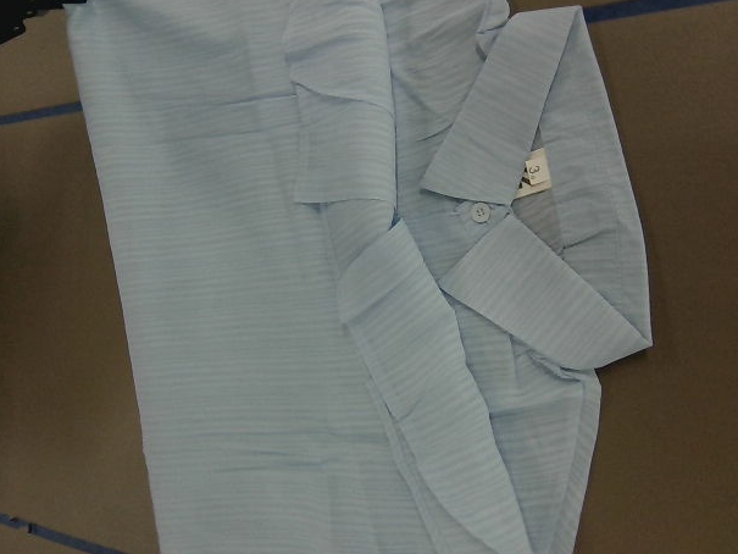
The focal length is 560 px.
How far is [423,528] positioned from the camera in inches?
13.73

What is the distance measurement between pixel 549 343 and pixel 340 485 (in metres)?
0.164

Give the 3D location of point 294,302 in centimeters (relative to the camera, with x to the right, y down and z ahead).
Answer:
(-5.2, 1.8, 39.6)

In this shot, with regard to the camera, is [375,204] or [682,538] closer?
[682,538]

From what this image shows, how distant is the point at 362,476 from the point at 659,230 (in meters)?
0.233

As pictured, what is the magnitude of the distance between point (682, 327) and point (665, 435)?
5.8 cm

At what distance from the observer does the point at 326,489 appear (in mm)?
376

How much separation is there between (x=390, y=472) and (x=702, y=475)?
6.88 inches

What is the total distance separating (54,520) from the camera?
49.8 cm

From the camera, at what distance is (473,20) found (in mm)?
355

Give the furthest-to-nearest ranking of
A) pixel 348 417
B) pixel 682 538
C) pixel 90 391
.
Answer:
pixel 90 391
pixel 348 417
pixel 682 538

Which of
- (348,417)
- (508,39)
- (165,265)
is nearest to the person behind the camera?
(508,39)

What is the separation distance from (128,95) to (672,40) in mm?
393

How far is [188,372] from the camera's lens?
1.383 ft

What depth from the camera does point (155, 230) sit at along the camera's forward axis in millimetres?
441

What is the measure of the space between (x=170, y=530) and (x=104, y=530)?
91 mm

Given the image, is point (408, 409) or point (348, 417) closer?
point (408, 409)

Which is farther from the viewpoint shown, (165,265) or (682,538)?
(165,265)

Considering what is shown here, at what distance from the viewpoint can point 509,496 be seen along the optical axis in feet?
1.047

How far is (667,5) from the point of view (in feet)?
1.021

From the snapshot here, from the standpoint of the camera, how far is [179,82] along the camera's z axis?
0.445 metres

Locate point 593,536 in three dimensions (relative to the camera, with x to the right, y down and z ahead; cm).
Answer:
(12.5, 14.4, 31.3)

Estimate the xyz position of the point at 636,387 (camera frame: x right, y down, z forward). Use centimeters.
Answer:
(14.7, 6.1, 30.9)
